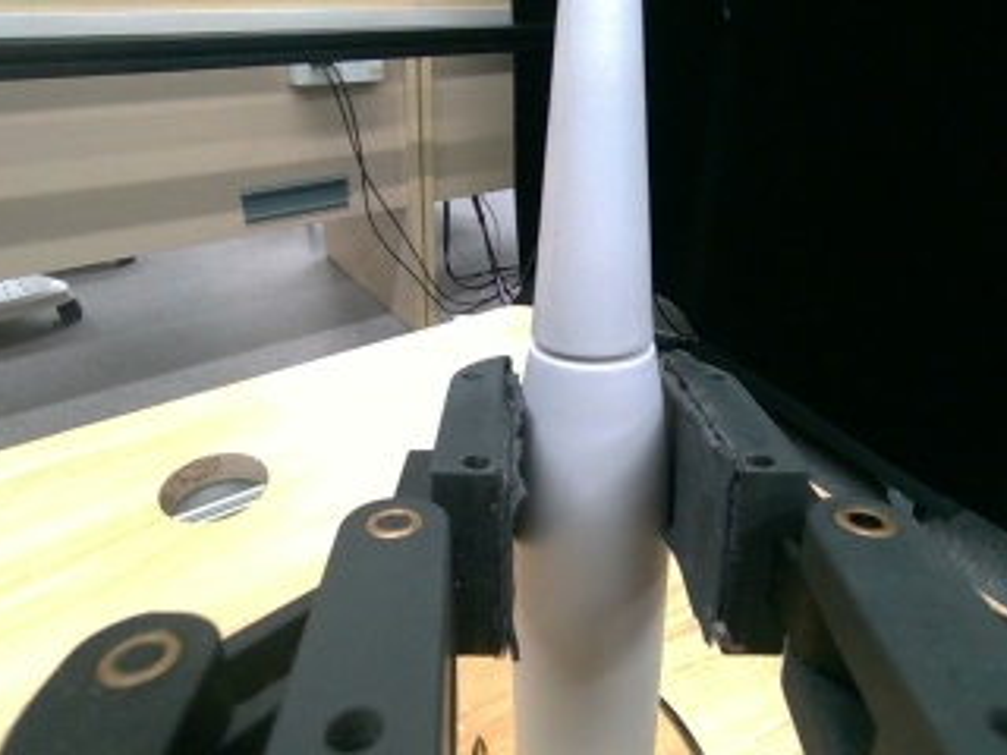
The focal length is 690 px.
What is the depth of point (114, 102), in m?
1.09
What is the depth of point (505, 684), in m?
0.24
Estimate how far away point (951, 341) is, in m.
1.00
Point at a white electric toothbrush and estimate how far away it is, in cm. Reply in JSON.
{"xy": [586, 545], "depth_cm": 9.7}
